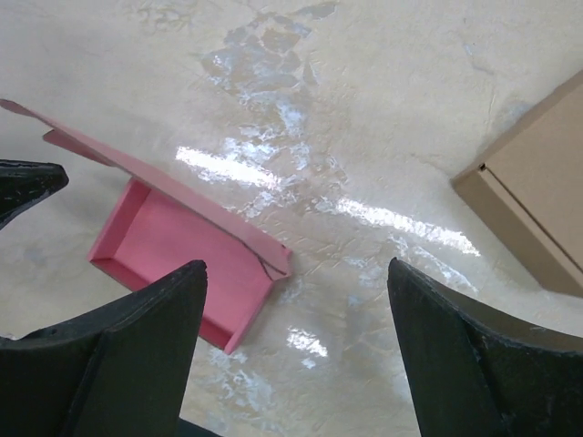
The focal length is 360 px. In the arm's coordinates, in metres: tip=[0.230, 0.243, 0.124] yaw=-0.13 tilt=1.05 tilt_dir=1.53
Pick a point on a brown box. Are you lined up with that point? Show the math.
Brown box: pixel (523, 187)
Spot straight below the gripper: (321, 274)
Gap right in the image ≈ 0.117 m
Gap up in the image ≈ 0.046 m
Image right, in the arm's axes = (cos(yaw), sin(yaw)) = (cos(-0.13), sin(-0.13)) = (0.992, -0.130)
Image up, in the arm's axes = (-sin(yaw), cos(yaw)) = (0.130, 0.992)
Move = gap right × image right + gap up × image up = 0.117 × (0.992, -0.130) + 0.046 × (0.130, 0.992) = (0.122, 0.030) m
New position = tip + move = (0.230, 0.243) + (0.122, 0.030) = (0.352, 0.273) m
Length of the move = √(0.122² + 0.030²) = 0.126 m
Lined up (within 0.02 m)? 0.126 ≥ 0.02, so no
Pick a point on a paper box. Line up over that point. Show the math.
Paper box: pixel (162, 227)
Spot straight below the gripper: (321, 274)
Gap right in the image ≈ -0.124 m
Gap up in the image ≈ 0.037 m
Image right, in the arm's axes = (cos(yaw), sin(yaw)) = (cos(-0.13), sin(-0.13)) = (0.992, -0.130)
Image up, in the arm's axes = (-sin(yaw), cos(yaw)) = (0.130, 0.992)
Move = gap right × image right + gap up × image up = -0.124 × (0.992, -0.130) + 0.037 × (0.130, 0.992) = (-0.118, 0.053) m
New position = tip + move = (0.230, 0.243) + (-0.118, 0.053) = (0.112, 0.296) m
Length of the move = √((-0.118)² + 0.053²) = 0.129 m
Lined up before moving (within 0.02 m)? 0.129 ≥ 0.02, so no
